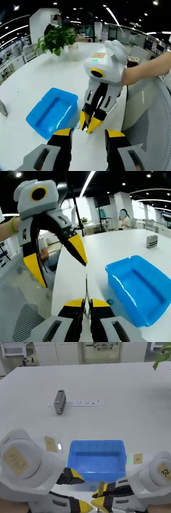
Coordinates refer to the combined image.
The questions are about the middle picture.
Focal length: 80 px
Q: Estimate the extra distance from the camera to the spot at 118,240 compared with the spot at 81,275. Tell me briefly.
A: 23.6 cm, approximately.
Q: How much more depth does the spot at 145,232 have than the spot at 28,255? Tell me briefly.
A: 57.8 cm.
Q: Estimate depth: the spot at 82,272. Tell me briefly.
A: 25.8 cm from the camera.
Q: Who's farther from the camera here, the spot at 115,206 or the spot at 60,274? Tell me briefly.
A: The spot at 115,206, I'd say.
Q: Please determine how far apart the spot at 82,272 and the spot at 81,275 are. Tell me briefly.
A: roughly 1.1 cm
